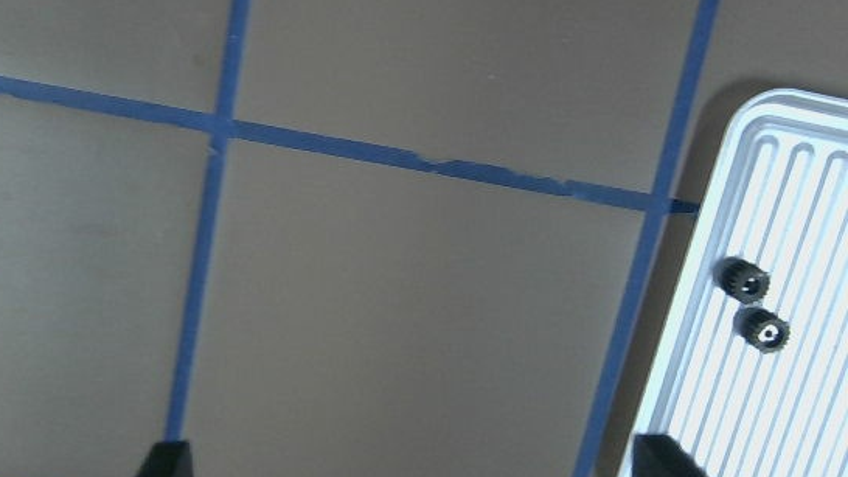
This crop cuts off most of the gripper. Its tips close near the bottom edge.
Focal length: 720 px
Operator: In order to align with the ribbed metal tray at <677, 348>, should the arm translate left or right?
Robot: right
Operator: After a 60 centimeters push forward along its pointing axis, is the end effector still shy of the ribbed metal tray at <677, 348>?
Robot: Nope.
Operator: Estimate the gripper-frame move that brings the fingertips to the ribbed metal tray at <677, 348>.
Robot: Right: 17.0 centimeters, down: 5.1 centimeters, forward: 24.1 centimeters.
